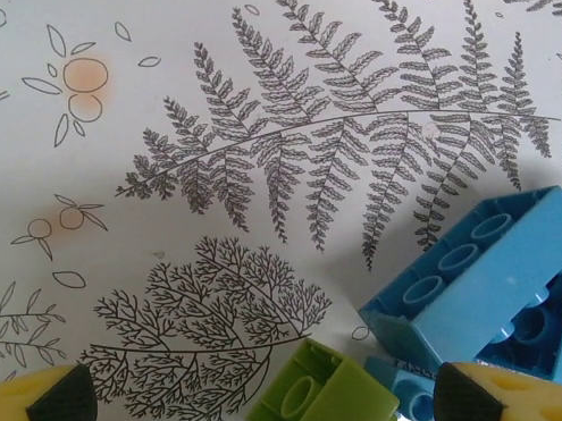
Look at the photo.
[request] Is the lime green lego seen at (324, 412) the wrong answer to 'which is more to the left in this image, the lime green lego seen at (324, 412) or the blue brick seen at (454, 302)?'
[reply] no
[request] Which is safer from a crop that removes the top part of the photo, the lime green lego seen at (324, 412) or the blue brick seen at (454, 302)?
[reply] the lime green lego
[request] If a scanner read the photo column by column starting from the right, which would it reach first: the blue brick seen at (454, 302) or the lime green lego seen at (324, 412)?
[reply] the blue brick
